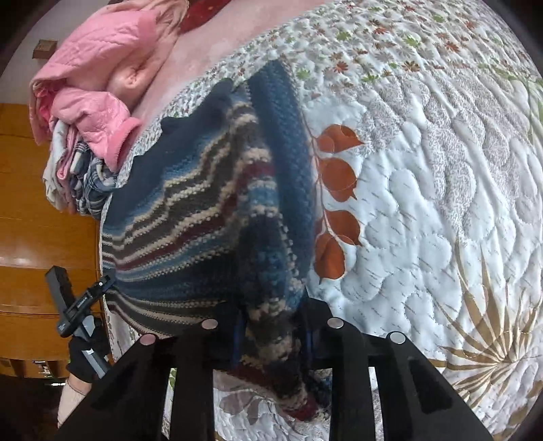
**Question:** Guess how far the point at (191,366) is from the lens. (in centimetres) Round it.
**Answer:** 6 centimeters.

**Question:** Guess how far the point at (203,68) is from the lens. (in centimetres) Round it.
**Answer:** 25 centimeters.

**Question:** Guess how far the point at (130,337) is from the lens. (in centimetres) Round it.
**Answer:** 35 centimeters.

